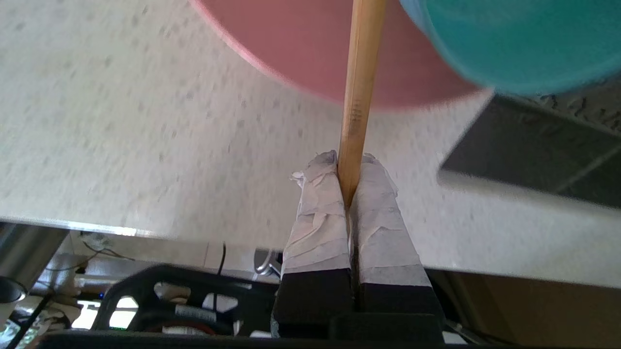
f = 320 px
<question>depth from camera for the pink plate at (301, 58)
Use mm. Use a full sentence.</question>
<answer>The pink plate at (301, 58) lies at roughly 137 millimetres from the camera.</answer>
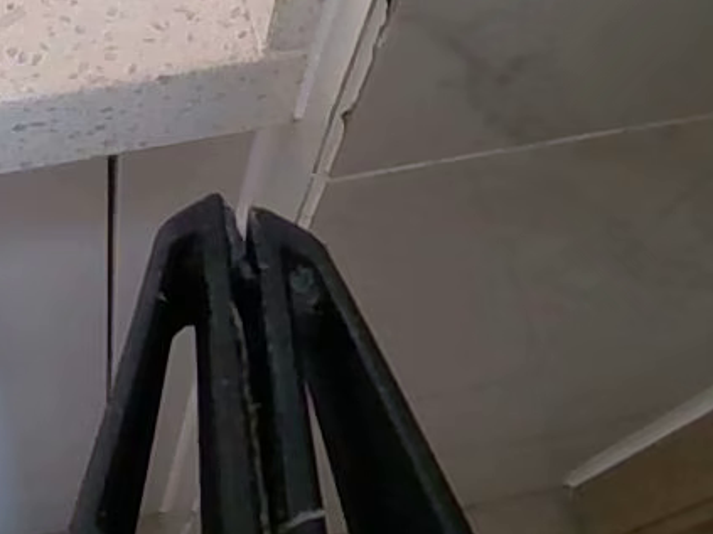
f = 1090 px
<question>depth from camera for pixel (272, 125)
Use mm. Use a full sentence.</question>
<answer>Pixel (272, 125) lies at roughly 328 millimetres from the camera.</answer>
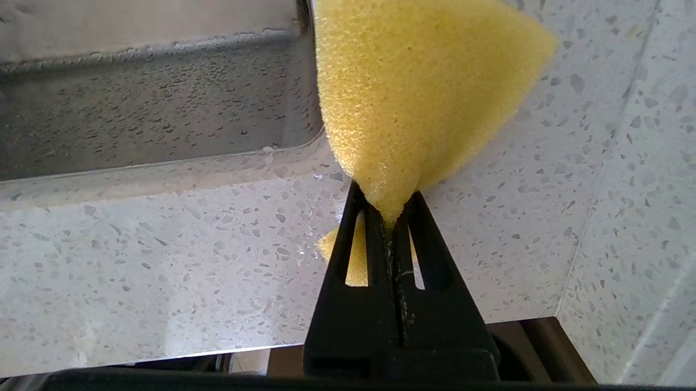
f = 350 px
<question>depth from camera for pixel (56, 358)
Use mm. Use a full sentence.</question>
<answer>Pixel (56, 358) lies at roughly 172 millimetres from the camera.</answer>
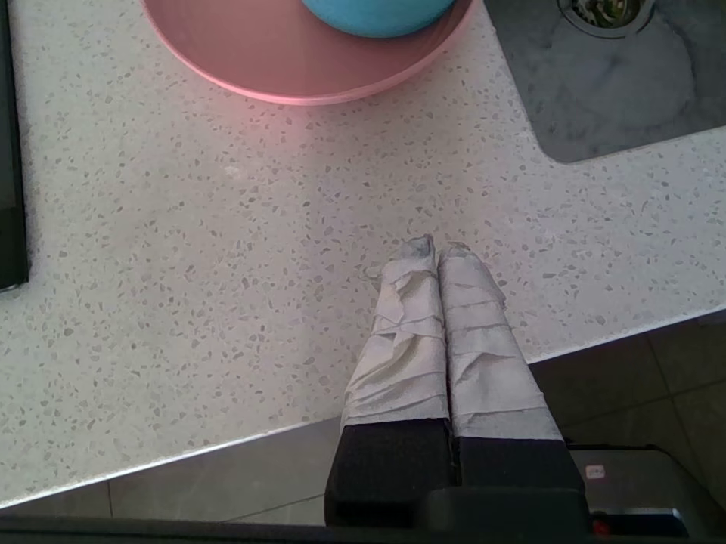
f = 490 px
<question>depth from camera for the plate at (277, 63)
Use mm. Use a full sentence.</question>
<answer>The plate at (277, 63) lies at roughly 297 millimetres from the camera.</answer>
